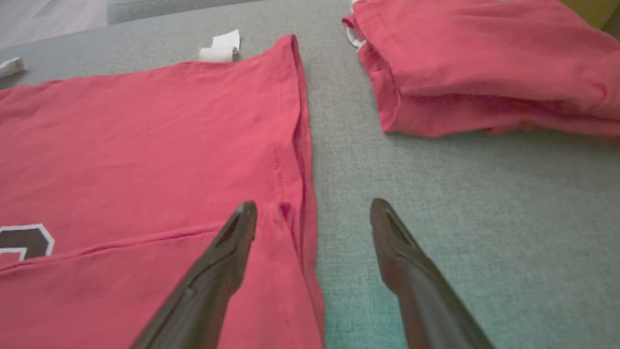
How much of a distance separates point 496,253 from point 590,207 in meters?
0.06

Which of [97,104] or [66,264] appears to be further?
[97,104]

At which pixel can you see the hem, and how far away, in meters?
(300, 146), 0.169 meters

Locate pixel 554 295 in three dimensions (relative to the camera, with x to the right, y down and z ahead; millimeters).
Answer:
(112, 55, 122)

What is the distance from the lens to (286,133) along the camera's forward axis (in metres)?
0.17

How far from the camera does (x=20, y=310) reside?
13.2cm

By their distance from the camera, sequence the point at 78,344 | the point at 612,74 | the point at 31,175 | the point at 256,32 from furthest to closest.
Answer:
the point at 256,32 > the point at 31,175 > the point at 612,74 > the point at 78,344

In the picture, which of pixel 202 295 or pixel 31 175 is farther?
pixel 31 175

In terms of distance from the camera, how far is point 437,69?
145mm

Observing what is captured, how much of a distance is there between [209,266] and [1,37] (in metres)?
1.97

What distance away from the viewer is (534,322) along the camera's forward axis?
11.7 centimetres

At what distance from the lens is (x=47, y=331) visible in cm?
12.7

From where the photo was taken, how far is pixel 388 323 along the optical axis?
0.12 m

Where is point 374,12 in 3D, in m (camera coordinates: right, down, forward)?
(0.047, -0.118, 0.207)

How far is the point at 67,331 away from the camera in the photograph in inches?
4.97

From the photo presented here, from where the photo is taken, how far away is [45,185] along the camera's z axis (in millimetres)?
170

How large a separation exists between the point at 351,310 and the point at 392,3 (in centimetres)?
21.3

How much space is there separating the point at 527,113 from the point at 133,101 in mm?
255
